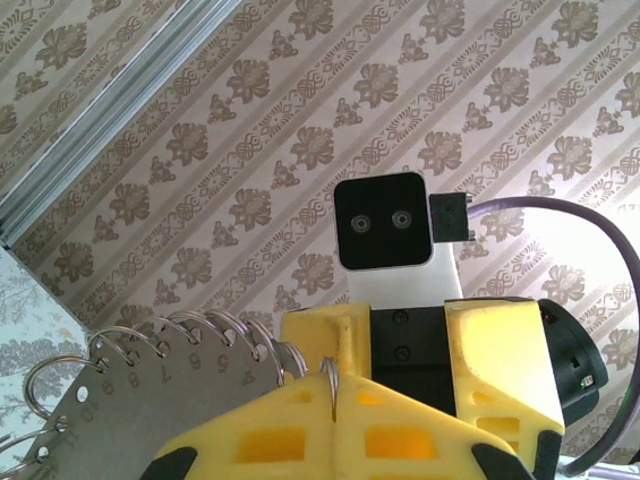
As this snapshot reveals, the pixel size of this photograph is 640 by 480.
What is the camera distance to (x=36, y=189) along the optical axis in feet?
2.25

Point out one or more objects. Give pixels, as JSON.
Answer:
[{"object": "keyring", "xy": [129, 416]}]

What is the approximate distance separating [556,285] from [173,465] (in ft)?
2.39

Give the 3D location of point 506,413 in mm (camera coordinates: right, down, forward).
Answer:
(43, 40, 101)

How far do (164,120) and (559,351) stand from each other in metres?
0.63

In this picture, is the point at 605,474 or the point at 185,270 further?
the point at 185,270

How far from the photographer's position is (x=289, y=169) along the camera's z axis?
2.236ft

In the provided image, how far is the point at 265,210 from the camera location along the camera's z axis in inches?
27.18

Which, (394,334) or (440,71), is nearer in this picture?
(394,334)

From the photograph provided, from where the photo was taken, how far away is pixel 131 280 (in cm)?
71.6

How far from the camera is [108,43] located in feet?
1.89

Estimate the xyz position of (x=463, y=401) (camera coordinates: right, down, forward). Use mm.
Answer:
(33, 37, 100)

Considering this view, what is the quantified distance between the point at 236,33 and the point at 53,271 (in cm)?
48.1

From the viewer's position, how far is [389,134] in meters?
0.67

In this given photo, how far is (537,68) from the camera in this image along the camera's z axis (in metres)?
0.64

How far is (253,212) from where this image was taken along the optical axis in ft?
2.27

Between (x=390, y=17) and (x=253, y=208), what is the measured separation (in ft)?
1.16
